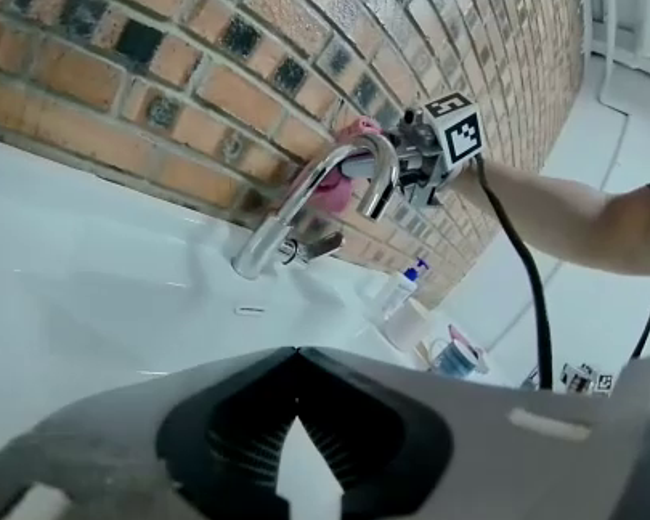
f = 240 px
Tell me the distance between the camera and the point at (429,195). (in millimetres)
approx. 349mm
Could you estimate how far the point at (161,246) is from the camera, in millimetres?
approx. 271mm
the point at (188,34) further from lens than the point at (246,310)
nope
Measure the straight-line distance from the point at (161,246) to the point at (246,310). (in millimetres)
approx. 145mm
